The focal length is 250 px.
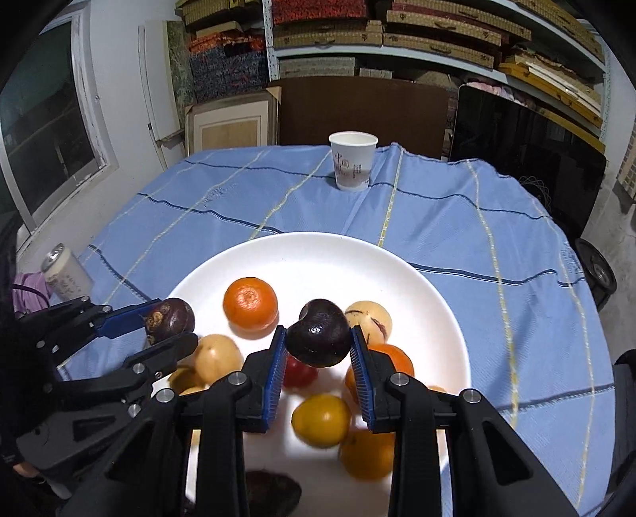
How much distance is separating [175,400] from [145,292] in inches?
9.81

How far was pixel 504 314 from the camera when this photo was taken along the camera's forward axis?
0.665 ft

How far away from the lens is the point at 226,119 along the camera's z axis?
109.2 centimetres

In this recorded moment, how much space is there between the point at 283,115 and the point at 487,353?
1.290 m

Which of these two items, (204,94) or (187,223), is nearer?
(187,223)

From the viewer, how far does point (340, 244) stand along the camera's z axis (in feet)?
0.769

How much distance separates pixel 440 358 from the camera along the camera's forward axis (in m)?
0.162

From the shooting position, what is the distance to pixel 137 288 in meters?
0.251

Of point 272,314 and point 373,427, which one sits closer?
point 373,427

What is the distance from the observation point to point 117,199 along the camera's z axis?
3.114 ft

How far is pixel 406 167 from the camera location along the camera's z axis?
0.414 meters

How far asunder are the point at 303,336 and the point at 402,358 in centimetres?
7.3

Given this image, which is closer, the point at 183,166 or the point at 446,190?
the point at 446,190

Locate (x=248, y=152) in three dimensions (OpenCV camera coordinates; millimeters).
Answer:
(-172, -285, 522)

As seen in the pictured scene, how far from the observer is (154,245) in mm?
305

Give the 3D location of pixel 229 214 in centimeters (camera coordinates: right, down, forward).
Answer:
(-13.4, -8.4, 34.0)

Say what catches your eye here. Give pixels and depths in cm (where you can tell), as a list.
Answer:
- dark brown water chestnut (170, 320)
- paper cup (353, 160): 32.4 cm
- pale round fruit (369, 320): 17.1 cm
- dark purple fruit (318, 338): 10.7 cm
- white plate (318, 254): 23.8 cm
- can (67, 273)

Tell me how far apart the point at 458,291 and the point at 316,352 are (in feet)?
0.632
